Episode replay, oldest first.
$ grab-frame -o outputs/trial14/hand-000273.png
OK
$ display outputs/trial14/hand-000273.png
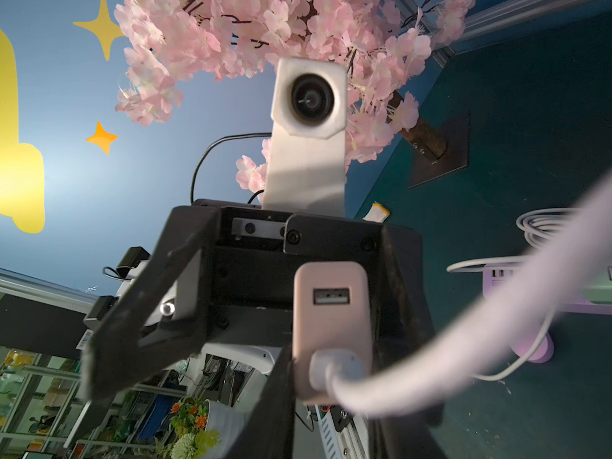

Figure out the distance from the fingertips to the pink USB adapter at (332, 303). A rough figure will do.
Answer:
2 cm.
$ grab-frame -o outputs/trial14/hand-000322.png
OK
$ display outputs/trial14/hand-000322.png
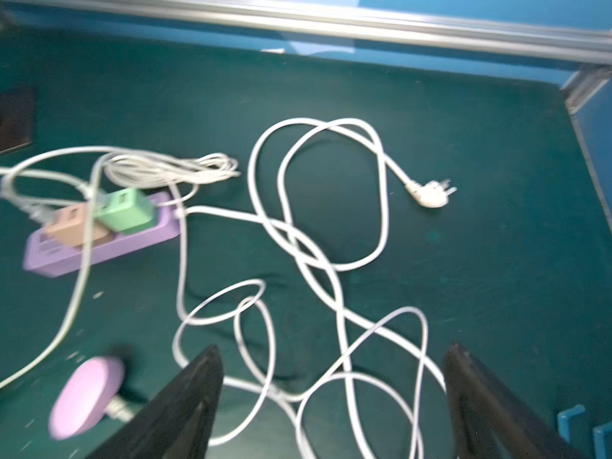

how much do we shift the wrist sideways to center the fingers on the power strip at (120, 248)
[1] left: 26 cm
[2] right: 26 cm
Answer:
[1]
